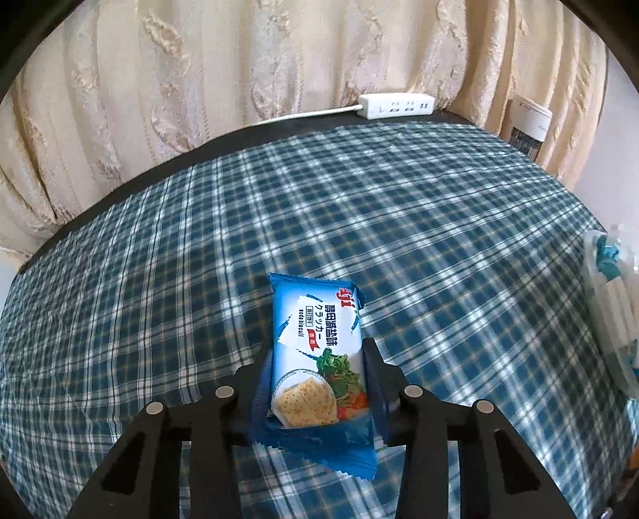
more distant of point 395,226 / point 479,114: point 479,114
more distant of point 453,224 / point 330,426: point 453,224
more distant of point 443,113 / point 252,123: point 443,113
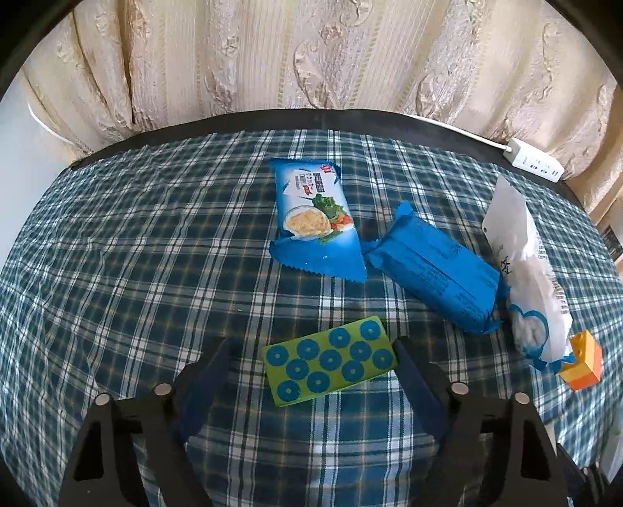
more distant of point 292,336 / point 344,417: point 292,336
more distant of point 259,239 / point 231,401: point 259,239
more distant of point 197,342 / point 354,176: point 354,176
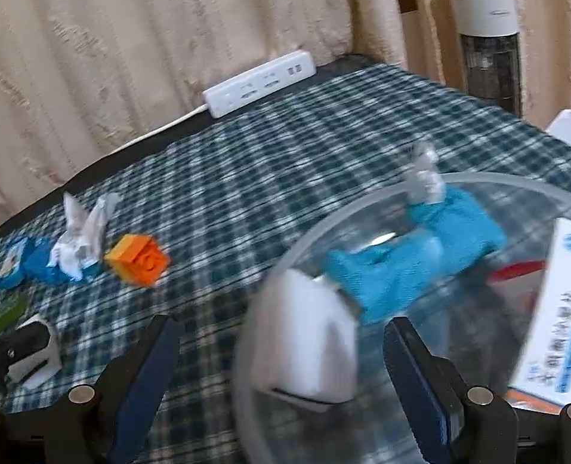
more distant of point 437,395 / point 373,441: point 373,441
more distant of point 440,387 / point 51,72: point 51,72
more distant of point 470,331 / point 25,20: point 25,20
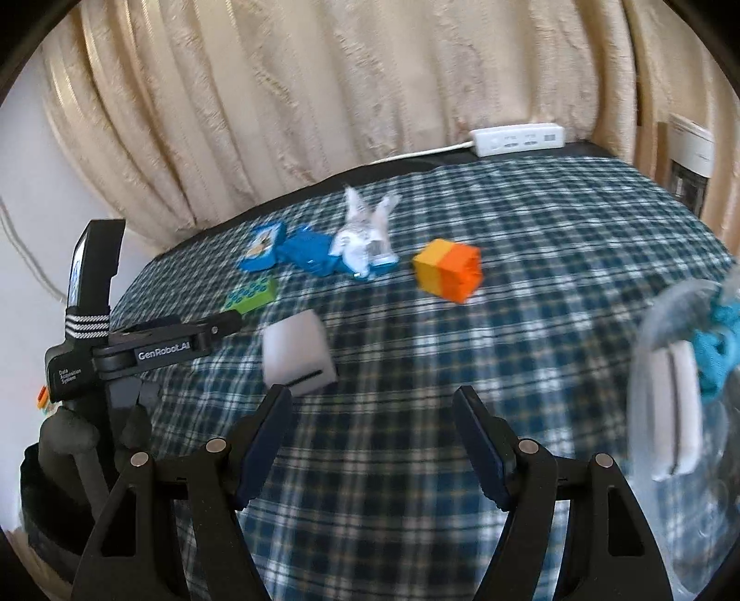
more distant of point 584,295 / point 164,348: point 584,295
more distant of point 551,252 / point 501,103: point 501,103
